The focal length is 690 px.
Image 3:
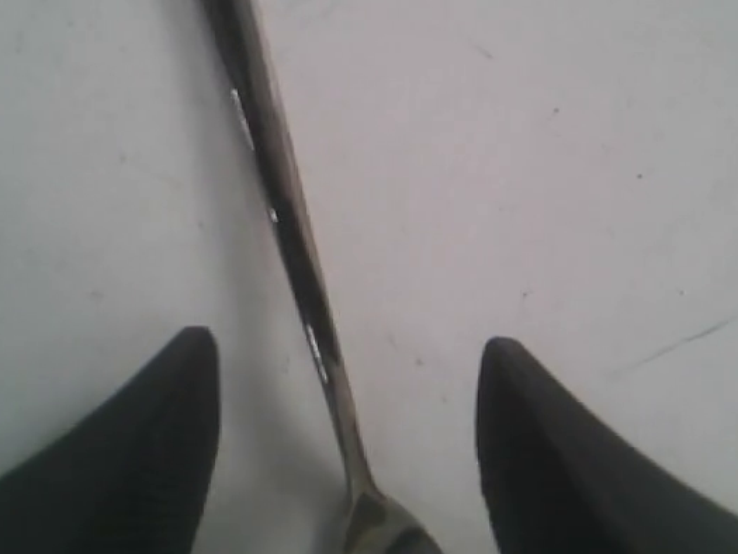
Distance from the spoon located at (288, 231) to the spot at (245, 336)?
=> about 0.024 m
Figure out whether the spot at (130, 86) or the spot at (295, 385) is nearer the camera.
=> the spot at (130, 86)
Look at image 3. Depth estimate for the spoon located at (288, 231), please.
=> about 0.137 m
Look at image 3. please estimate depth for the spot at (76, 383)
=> about 0.135 m
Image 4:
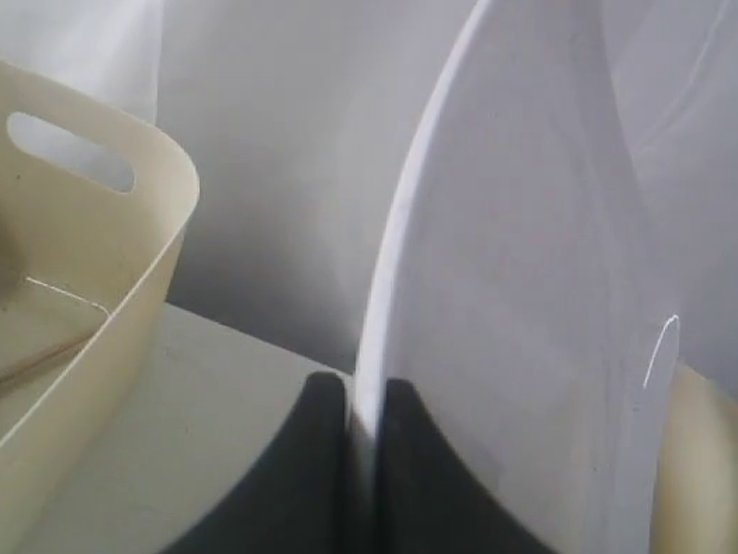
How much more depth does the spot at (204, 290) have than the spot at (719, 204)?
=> about 0.109 m
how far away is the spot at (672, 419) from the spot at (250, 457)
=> about 0.236 m
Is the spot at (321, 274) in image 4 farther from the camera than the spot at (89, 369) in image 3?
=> yes
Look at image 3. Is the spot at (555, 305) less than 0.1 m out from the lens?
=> no
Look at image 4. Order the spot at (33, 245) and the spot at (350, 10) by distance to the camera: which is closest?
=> the spot at (350, 10)
